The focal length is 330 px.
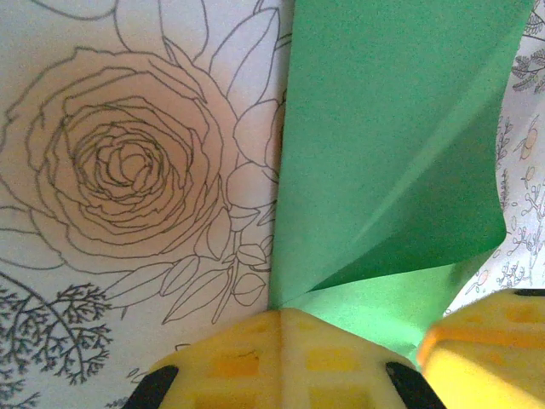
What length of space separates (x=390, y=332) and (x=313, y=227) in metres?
0.070

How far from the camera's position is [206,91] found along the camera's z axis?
0.206 feet

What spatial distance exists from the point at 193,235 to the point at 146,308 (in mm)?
19

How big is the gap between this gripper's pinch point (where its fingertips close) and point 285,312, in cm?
0.8

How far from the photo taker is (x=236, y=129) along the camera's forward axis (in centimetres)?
6.8

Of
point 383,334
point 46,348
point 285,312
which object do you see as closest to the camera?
point 46,348

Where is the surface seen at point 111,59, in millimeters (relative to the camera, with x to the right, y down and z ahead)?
(-26, -23, 53)

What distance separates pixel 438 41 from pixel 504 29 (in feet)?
0.112

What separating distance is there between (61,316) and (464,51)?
0.123 metres

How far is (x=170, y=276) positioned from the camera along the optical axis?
0.072 m

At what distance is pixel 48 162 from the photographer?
0.174 ft

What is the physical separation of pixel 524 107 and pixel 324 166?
10.4 centimetres

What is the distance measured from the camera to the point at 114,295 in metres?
0.066

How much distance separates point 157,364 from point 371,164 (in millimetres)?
72

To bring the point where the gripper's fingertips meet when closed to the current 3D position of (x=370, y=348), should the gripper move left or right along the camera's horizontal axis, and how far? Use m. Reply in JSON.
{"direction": "right", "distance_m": 0.018}

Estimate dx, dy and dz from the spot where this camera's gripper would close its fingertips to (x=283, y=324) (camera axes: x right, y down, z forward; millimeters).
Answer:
(0, -5, -13)

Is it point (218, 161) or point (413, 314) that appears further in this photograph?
point (413, 314)

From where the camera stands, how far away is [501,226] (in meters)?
0.146

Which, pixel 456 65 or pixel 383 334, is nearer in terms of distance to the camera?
pixel 456 65

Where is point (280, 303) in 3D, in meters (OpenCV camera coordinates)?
(0.001, 0.027, 0.091)

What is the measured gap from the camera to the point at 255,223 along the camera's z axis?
7.9cm

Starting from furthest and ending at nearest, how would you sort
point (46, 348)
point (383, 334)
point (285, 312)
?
1. point (383, 334)
2. point (285, 312)
3. point (46, 348)

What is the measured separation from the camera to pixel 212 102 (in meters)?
0.064

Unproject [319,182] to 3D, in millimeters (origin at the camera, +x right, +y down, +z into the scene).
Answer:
(11, -6, 85)

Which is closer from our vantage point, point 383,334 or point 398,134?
point 398,134

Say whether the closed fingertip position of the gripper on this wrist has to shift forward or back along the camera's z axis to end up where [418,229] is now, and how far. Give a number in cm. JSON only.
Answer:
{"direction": "forward", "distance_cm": 2.4}

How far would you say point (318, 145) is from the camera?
0.263 ft
